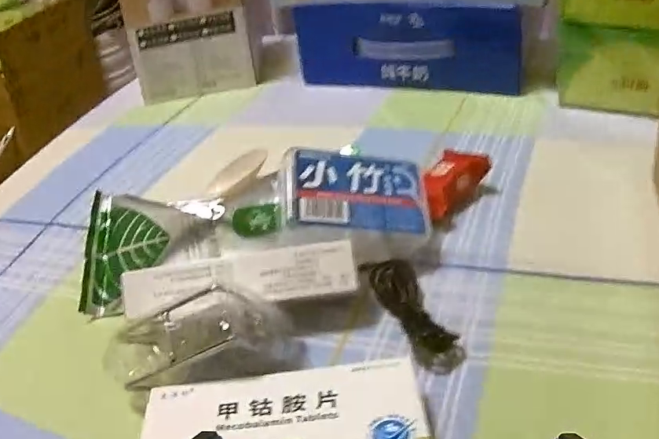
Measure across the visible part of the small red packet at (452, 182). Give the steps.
Real size ≈ 3.5 cm
Endpoints: (434, 164), (471, 201)
Size in the image = √((471 − 434)² + (201 − 164)²) = 52 px
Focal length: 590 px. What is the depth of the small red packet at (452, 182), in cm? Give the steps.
Distance = focal length × real size / size in the image = 590 × 3.5 / 52 = 39.7 cm
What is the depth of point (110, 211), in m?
0.35
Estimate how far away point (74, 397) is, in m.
0.28
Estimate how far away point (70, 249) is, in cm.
39.7
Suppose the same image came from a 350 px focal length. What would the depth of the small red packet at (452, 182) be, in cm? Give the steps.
Distance = focal length × real size / size in the image = 350 × 3.5 / 52 = 23.6 cm
